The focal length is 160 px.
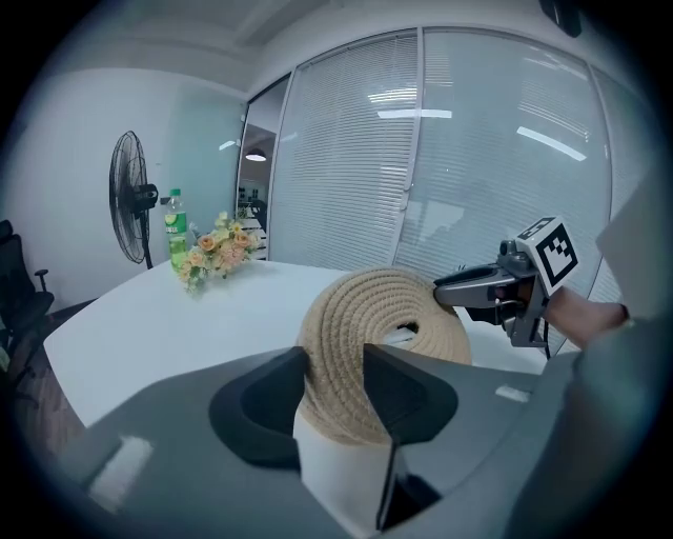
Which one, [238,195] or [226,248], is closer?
[226,248]

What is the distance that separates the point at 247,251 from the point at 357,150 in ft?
2.66

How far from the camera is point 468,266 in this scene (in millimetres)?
599

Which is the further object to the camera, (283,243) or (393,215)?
(283,243)

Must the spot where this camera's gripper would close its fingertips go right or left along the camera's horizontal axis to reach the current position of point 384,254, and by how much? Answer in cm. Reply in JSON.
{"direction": "right", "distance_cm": 25.3}

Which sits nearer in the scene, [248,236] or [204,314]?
[204,314]

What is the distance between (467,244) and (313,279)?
677mm

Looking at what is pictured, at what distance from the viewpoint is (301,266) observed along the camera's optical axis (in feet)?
1.84

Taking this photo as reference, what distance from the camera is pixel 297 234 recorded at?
1.18 metres

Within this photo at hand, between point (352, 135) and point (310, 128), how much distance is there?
37.7 cm

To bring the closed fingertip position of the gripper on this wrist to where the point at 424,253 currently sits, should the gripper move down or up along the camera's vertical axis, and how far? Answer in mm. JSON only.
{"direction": "up", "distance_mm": 123}

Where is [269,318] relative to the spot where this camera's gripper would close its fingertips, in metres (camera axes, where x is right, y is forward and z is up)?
(-0.132, 0.173, -0.043)

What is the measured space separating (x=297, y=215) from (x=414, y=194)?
31.94 inches

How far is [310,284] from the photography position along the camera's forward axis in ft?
1.44

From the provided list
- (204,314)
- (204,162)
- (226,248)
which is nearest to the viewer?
(204,314)

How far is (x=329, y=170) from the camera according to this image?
0.91 m

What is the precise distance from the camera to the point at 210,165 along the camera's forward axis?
4.446 feet

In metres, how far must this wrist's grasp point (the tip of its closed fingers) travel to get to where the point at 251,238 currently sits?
0.39

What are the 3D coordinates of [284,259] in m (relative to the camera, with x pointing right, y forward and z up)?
(-0.432, 1.323, 0.069)

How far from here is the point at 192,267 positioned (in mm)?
314

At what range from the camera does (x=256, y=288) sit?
372 millimetres

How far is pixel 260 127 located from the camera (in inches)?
62.65

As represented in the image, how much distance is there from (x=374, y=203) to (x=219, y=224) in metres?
0.71

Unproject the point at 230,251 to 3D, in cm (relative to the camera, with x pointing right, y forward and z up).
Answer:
(-26.6, 36.3, 4.2)

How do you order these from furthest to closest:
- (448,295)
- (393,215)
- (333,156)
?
(333,156) > (393,215) > (448,295)

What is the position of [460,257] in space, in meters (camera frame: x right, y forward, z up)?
(0.569, 0.616, 0.047)

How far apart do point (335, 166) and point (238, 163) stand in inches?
61.94
